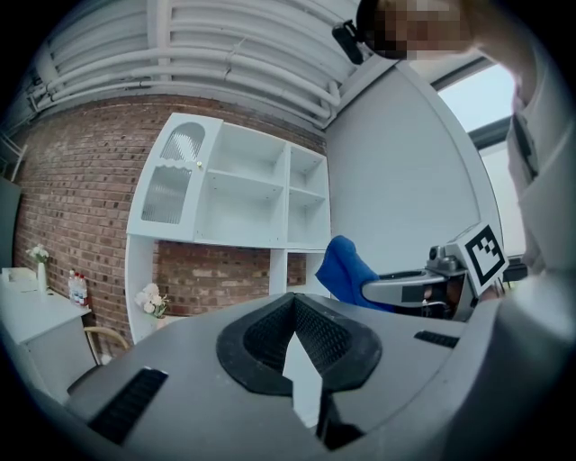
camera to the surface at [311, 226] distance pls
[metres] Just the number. 0.90
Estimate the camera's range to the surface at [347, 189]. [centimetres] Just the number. 109
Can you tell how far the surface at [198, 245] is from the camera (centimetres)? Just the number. 71
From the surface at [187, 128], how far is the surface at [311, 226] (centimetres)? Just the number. 91
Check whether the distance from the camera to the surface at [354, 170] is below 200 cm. yes
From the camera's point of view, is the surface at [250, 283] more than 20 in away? yes
